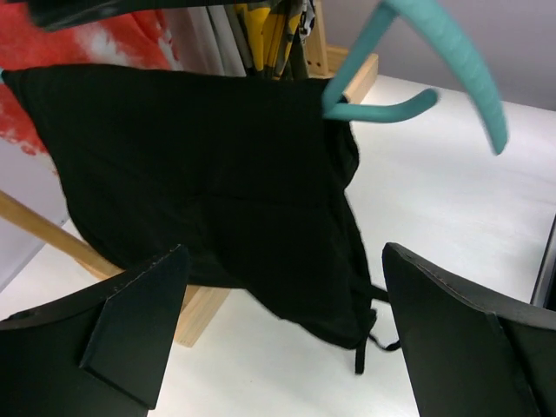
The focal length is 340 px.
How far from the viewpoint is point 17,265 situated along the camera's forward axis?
23.19 inches

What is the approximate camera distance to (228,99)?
0.533 ft

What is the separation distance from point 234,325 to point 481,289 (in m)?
0.408

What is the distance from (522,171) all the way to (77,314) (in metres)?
0.581

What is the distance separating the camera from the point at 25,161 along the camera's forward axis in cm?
54.3

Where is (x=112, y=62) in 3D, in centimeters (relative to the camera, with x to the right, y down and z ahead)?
(-13.3, -11.5, 26.3)

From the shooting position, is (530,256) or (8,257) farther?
(8,257)

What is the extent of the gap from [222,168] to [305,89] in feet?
0.195

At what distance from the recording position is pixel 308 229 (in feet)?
0.561

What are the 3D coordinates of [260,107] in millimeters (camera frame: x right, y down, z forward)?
(-10, -46, 154)

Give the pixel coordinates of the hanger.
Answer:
[452,62]

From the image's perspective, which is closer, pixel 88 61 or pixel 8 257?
pixel 88 61

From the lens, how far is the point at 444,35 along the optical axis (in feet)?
0.297

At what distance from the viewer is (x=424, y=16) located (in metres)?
0.088

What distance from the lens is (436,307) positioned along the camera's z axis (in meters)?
0.096

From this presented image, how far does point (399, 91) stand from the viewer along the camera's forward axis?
61.8 centimetres

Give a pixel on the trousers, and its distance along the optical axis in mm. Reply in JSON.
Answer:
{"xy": [209, 174], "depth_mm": 181}

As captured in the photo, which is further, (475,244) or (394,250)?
(475,244)

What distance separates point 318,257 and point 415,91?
542 mm
